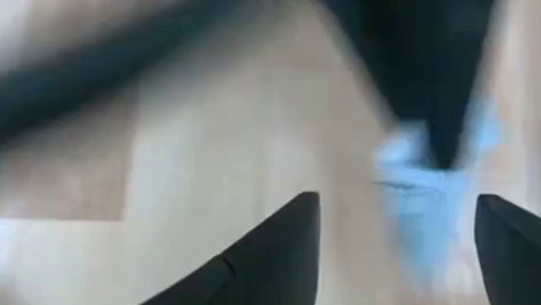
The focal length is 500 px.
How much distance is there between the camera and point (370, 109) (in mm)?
166

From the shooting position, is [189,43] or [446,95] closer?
[446,95]

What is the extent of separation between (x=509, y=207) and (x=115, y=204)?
121 mm

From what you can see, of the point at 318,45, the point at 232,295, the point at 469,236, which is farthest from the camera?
the point at 318,45

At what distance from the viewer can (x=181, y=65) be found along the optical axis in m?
0.178

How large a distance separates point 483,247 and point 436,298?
0.195ft

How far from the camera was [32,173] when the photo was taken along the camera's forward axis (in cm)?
17.3

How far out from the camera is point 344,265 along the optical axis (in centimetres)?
15.4

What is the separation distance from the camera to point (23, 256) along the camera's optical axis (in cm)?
16.7

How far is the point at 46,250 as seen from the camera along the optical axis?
0.167 metres

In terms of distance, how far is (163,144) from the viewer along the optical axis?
0.171m

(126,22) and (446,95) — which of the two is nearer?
(446,95)

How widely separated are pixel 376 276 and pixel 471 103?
68 millimetres

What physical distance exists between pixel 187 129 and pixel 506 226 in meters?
0.113

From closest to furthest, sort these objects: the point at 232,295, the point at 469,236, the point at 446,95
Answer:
1. the point at 232,295
2. the point at 446,95
3. the point at 469,236

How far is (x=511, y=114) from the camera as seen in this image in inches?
6.28

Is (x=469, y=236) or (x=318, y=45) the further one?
(x=318, y=45)

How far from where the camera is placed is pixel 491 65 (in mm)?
165

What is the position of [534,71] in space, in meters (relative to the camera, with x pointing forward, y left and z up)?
(0.162, -0.092, 0.028)

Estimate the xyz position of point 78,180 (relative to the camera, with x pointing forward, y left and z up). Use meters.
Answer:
(0.171, 0.060, -0.008)

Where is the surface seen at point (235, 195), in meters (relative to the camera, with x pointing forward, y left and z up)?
(0.164, 0.010, -0.013)

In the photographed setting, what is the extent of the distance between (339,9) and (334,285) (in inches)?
3.38

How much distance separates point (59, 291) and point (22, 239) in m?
0.021
